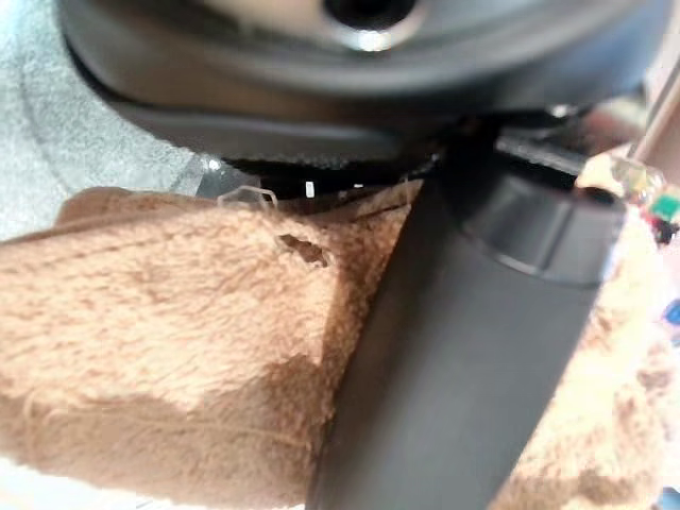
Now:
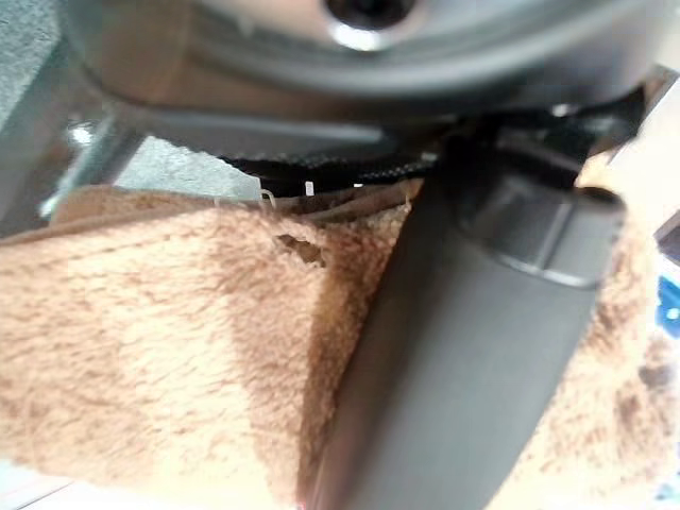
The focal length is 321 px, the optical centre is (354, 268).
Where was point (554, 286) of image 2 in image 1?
moved
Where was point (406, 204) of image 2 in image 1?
moved
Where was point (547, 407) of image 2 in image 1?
on the gripper
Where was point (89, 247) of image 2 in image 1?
moved
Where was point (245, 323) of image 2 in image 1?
moved
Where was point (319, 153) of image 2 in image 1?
on the gripper
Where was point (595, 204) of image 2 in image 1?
on the gripper
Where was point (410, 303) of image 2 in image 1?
on the gripper
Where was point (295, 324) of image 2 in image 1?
moved
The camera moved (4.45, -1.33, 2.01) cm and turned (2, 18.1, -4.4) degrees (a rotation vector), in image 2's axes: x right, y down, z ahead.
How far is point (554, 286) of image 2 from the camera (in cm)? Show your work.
In image 1: it moved, so can't triangulate
Estimated depth: about 5.4 cm
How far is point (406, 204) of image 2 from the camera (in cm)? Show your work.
In image 1: it moved, so can't triangulate
Estimated depth: about 8.0 cm
